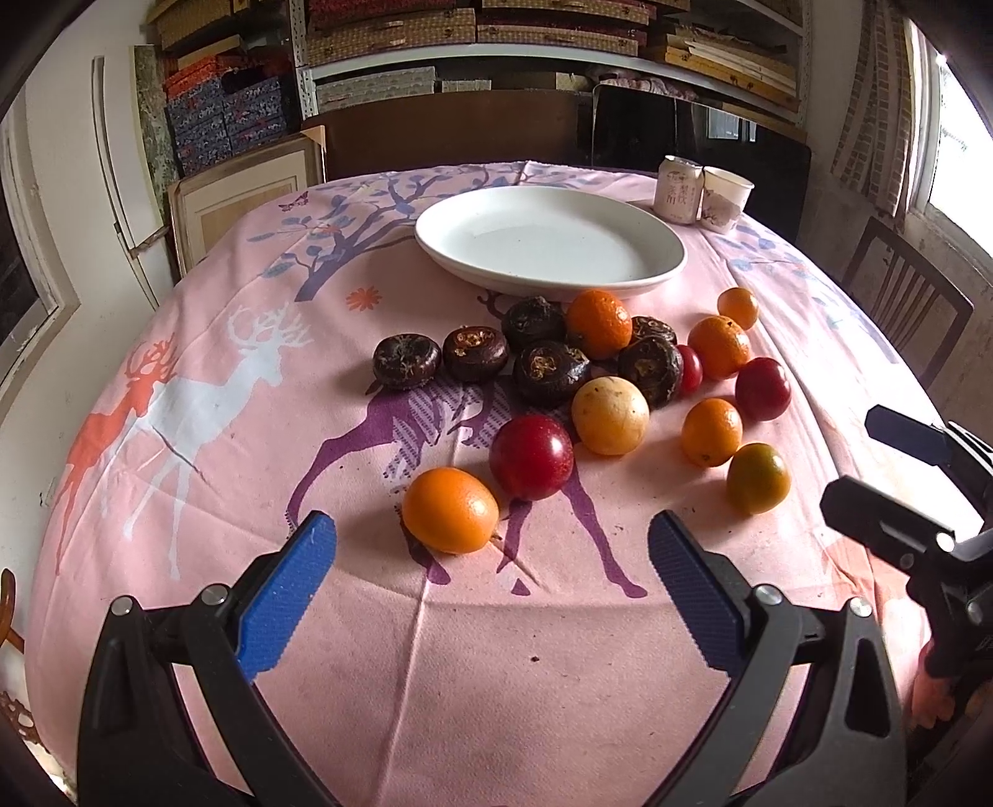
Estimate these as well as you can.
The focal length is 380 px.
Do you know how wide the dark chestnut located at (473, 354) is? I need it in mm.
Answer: 40
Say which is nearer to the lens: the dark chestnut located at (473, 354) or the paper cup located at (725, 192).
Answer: dark chestnut
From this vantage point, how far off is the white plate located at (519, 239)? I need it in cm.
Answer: 36.0
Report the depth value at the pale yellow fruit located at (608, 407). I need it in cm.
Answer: 18.2
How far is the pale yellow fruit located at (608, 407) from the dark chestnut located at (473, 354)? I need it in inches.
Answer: 3.4
